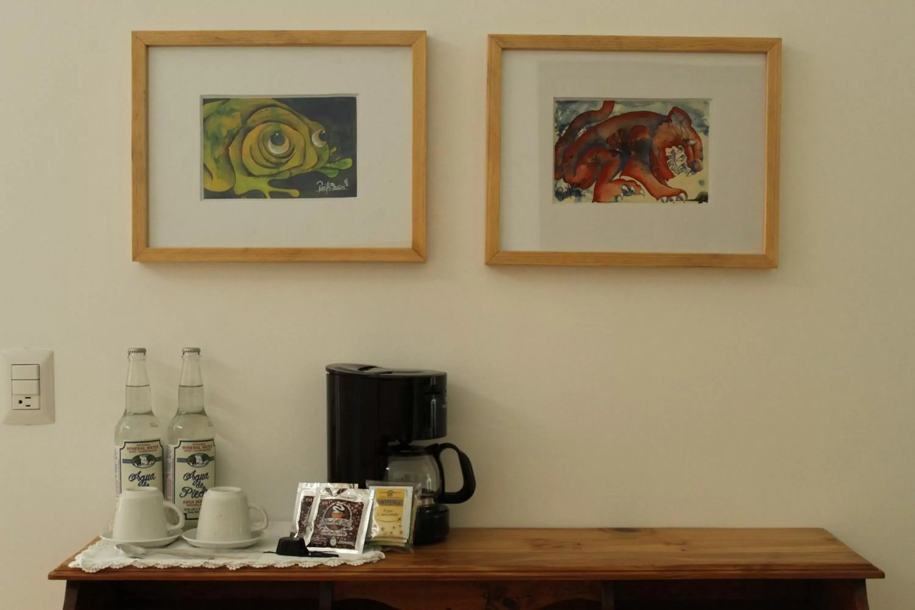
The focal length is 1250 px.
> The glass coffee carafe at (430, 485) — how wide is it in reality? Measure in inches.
4.7 in.
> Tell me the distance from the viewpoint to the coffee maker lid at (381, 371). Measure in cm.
170.3 cm.
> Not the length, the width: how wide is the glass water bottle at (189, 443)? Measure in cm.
6.9 cm.
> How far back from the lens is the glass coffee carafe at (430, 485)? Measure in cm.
171.4 cm.
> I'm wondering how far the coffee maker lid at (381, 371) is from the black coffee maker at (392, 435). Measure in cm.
9.0 cm.
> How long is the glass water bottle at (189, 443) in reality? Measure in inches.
9.8 in.
